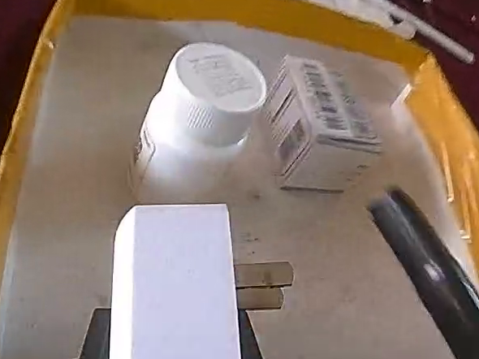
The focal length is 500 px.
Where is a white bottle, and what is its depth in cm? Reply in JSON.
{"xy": [195, 130], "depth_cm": 14.3}
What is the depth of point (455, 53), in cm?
32.4
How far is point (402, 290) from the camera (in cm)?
18.5
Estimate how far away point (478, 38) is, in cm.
36.4
